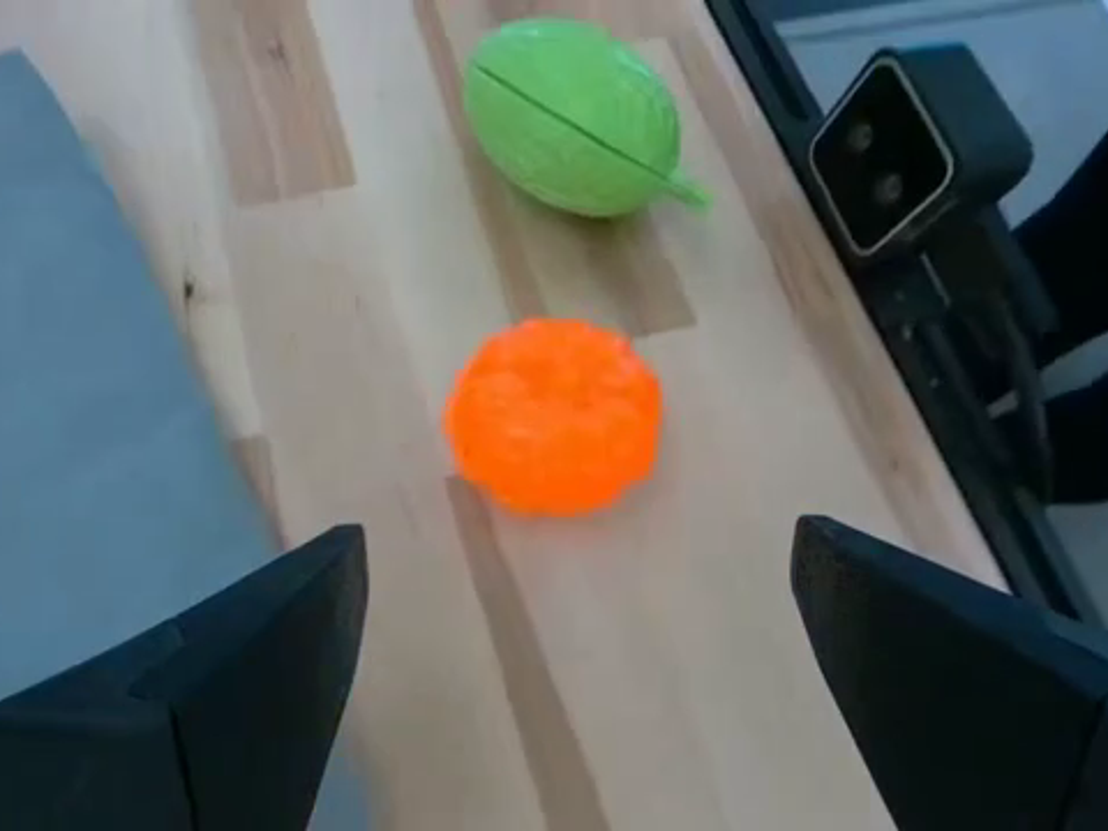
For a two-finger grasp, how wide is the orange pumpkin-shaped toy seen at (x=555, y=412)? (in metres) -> 0.051 m, roughly.
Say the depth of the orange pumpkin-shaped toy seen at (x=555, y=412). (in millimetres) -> The camera is 173 mm from the orange pumpkin-shaped toy seen at (x=555, y=412).
